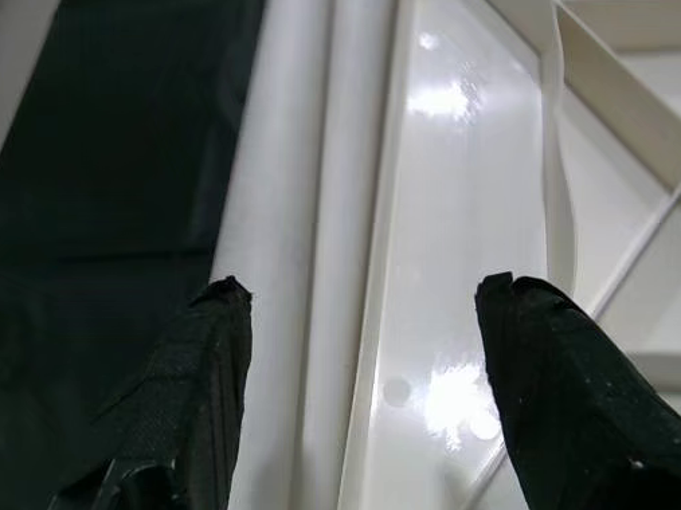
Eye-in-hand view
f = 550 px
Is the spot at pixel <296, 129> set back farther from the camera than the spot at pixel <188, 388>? Yep.
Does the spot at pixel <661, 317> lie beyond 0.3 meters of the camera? Nope.
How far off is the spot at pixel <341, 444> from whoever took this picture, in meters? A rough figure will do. 0.18 meters.
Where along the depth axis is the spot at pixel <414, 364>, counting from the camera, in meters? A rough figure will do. 0.20 meters.
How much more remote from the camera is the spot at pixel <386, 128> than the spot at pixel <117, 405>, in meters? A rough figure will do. 0.17 meters.
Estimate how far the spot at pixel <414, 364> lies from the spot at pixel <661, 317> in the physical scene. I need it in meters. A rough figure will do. 0.09 meters.
